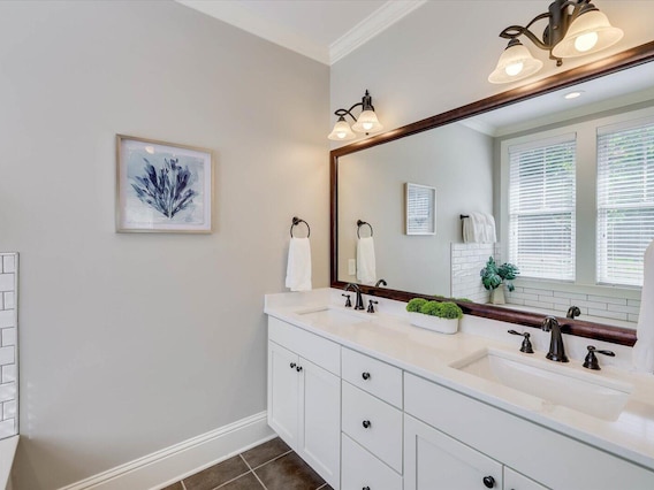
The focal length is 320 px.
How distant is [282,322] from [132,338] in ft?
2.64

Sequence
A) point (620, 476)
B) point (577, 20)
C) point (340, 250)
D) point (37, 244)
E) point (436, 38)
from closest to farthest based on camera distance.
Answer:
point (620, 476) → point (577, 20) → point (37, 244) → point (436, 38) → point (340, 250)

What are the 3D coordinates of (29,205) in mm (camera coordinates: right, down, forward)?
(-1309, -174, 1361)

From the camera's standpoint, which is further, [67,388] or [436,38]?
[436,38]

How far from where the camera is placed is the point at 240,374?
6.56ft

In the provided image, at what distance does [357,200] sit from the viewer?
88.4 inches

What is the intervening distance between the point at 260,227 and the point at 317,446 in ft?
4.24

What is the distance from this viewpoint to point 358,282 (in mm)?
2237

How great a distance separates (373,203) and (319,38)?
47.7 inches

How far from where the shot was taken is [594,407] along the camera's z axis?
111 centimetres

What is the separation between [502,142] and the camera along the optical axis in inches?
60.2

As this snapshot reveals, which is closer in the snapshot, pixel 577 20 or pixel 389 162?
pixel 577 20

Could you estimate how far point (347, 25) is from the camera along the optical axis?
6.86 feet

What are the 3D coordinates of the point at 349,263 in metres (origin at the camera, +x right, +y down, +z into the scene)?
(0.16, 0.14, 2.30)

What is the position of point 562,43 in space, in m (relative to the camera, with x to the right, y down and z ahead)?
(0.86, -0.74, 1.21)

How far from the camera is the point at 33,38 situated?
1.37 m

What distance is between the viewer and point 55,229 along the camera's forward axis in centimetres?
142

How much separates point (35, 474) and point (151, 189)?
1.39 m

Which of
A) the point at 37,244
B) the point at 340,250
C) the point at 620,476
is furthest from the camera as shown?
the point at 340,250

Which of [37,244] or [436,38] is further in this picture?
[436,38]

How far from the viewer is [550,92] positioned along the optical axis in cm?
136

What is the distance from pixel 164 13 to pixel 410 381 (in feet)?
7.14

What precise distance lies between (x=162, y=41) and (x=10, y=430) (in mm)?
1982
